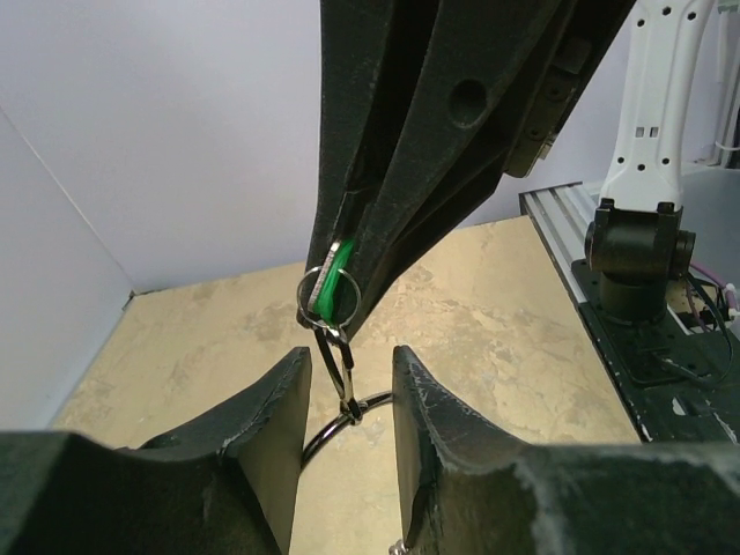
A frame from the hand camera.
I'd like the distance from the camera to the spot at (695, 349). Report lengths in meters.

0.443 m

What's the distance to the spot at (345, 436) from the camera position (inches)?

18.9 in

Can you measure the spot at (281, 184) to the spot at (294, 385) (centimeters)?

65.9 cm

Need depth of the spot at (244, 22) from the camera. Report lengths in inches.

23.1 in

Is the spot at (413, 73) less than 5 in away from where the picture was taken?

yes

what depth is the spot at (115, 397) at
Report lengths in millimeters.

621 mm

